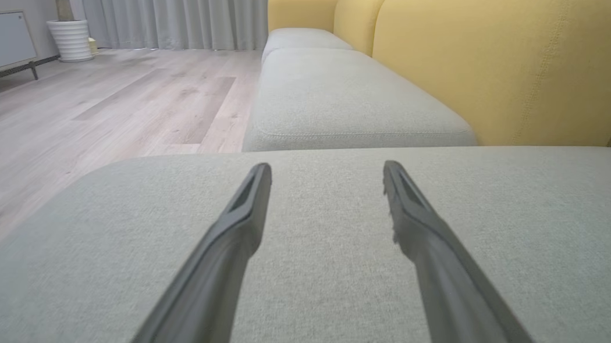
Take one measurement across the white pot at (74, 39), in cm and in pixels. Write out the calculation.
Real size ≈ 28.0 cm
Opposite edges: (56, 42), (88, 37)
Size in the image = √((88 − 56)² + (42 − 37)²) = 32 px
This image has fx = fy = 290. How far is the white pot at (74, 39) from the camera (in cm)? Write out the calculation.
Distance from the camera = focal length × real size / size in the image = 290 × 28.0 / 32 = 253.8 cm
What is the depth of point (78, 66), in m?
2.486
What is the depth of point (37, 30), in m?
2.407
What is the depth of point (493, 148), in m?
0.502
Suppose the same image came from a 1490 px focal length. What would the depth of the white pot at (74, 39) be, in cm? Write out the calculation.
Distance from the camera = focal length × real size / size in the image = 1490 × 28.0 / 32 = 1303.8 cm
